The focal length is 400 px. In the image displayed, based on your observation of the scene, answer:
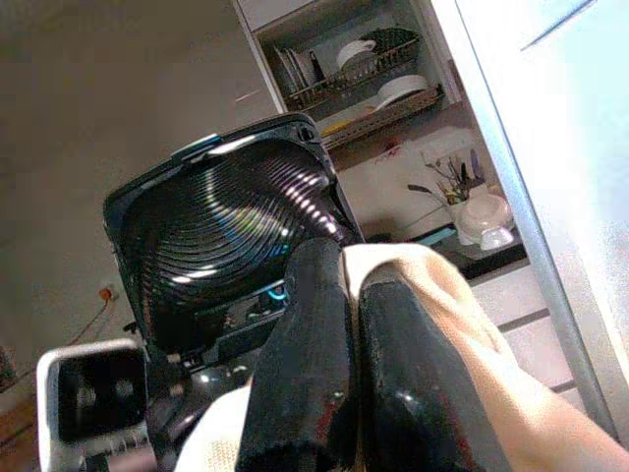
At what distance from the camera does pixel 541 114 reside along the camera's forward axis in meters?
0.27

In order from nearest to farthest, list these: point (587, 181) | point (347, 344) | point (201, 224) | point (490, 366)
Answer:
point (347, 344) < point (490, 366) < point (587, 181) < point (201, 224)

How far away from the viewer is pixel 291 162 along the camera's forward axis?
0.79 meters

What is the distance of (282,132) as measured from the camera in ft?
2.63

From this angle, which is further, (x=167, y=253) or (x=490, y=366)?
(x=167, y=253)

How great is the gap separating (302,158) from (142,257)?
386 millimetres

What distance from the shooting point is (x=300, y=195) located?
77.6 centimetres

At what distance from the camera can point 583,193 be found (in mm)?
256

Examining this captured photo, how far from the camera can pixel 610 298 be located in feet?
0.85

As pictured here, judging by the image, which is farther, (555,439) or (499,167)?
(499,167)

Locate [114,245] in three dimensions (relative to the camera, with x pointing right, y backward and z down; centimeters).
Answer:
(-42.7, -85.2, 3.0)

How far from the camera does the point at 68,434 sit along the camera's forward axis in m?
0.18

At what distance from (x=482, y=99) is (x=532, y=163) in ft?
0.19

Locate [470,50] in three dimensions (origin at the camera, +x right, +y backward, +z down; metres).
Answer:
(0.113, -0.281, -0.129)

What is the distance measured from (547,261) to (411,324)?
0.925 ft

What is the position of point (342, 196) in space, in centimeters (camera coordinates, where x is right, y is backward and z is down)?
(6.1, -80.3, -7.1)

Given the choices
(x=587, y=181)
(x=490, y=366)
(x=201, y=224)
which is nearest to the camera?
(x=490, y=366)

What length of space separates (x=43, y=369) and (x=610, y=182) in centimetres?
32.7

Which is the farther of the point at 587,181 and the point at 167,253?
the point at 167,253

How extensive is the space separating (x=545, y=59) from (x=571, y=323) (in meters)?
0.19

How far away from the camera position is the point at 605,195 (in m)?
0.24

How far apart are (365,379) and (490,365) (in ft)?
0.13

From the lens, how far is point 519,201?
11.78 inches
